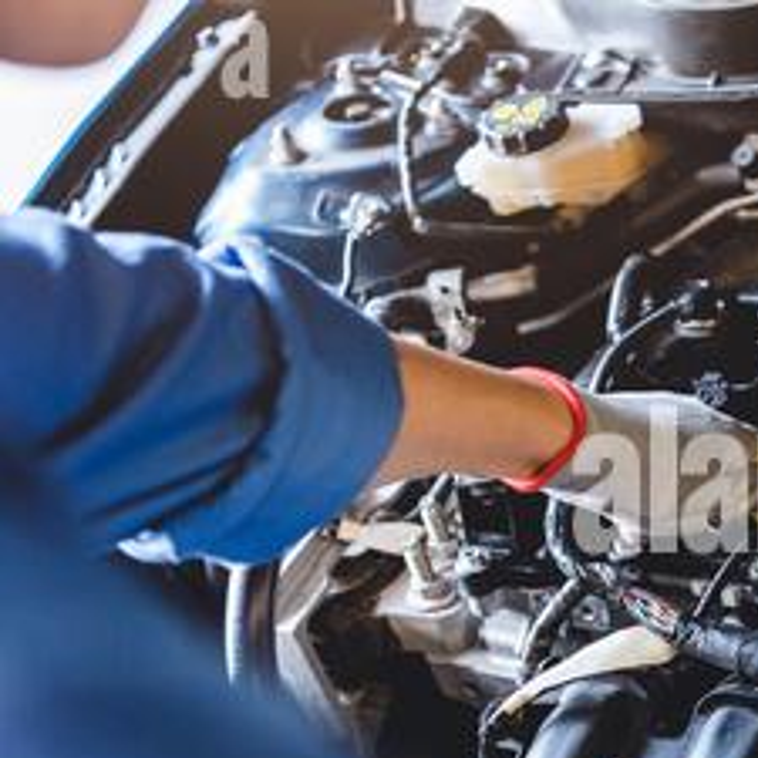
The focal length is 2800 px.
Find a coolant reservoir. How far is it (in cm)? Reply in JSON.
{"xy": [557, 156], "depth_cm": 176.0}
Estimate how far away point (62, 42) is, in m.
2.067
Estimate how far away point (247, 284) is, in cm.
134.6
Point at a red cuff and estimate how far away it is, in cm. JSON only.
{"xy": [577, 429], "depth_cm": 151.7}
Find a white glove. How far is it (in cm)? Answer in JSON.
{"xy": [661, 476], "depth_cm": 154.7}
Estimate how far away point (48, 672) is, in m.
1.305
